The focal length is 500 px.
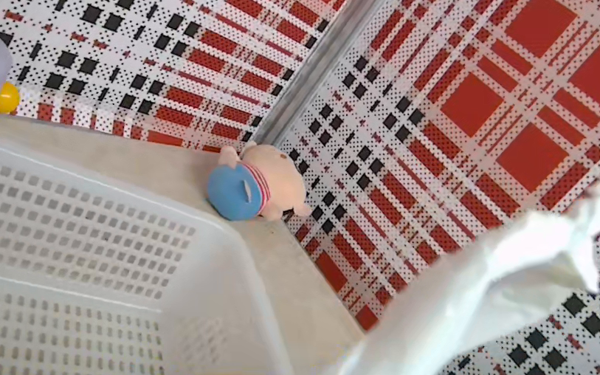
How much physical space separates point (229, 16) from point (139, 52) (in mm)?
142

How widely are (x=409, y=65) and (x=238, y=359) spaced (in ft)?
1.825

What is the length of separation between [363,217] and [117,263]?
477 millimetres

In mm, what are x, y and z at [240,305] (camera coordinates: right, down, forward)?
(-54, 101, 461)

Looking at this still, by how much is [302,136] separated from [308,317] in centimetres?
34.8

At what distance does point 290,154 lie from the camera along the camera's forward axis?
0.943m

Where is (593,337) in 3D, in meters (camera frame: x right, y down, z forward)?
(0.383, 0.182, 0.662)

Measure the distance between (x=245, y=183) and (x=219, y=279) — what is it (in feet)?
0.744

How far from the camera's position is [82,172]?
0.420 meters

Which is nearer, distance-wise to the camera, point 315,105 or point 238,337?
point 238,337

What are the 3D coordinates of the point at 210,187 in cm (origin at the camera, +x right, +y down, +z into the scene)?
(-12.9, -0.1, 72.0)

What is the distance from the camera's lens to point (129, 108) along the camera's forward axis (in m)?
0.743

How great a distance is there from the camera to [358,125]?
2.840ft

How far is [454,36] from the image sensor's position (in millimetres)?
779

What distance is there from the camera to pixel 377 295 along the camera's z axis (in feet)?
2.731

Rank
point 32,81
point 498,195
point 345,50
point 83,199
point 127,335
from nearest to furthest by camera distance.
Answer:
point 83,199, point 127,335, point 32,81, point 498,195, point 345,50

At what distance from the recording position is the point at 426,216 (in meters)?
0.792

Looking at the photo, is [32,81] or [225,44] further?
[225,44]

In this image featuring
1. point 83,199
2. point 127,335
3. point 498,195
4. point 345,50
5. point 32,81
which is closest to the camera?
point 83,199

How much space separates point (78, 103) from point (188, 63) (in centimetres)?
16.7

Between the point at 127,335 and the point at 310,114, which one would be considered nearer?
the point at 127,335

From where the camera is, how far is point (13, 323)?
405mm

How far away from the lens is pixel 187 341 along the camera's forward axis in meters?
0.485
